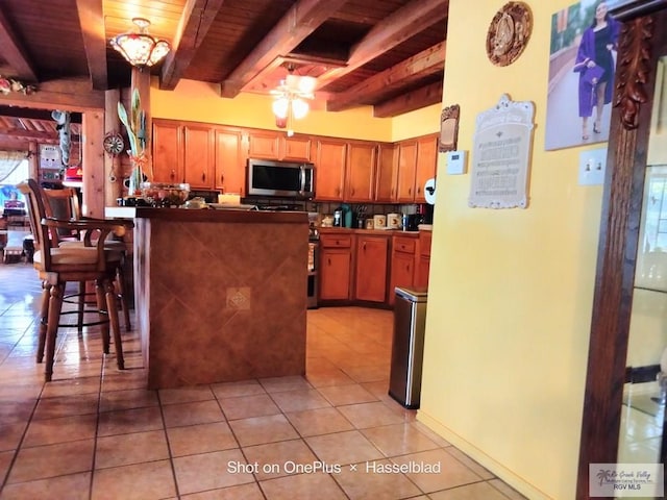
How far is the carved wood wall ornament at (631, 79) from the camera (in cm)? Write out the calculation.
Endpoints: (639, 16), (629, 130)
Actual span ≈ 27.8 cm
Apparent span = √((639 - 629)² + (130 - 16)²) = 114 px
Focal length ≈ 460 px
Distance = focal length · actual span / apparent span = 460 · 27.8 / 114 = 112.2 cm
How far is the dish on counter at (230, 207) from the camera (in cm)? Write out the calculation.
Endpoints: (207, 206), (257, 207)
Actual span ≈ 31.2 cm
Apparent span = √((257 - 207)² + (207 - 206)²) = 50 px
Distance = focal length · actual span / apparent span = 460 · 31.2 / 50 = 287.0 cm
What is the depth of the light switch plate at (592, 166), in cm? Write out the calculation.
Endpoints: (592, 149), (592, 185)
Actual span ≈ 12.0 cm
Apparent span = 185 - 149 = 36 px
Distance = focal length · actual span / apparent span = 460 · 12.0 / 36 = 153.3 cm
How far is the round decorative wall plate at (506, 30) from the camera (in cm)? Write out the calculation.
Endpoints: (521, 1), (495, 65)
Actual span ≈ 27.8 cm
Apparent span = √((521 - 495)² + (65 - 1)²) = 69 px
Distance = focal length · actual span / apparent span = 460 · 27.8 / 69 = 185.3 cm
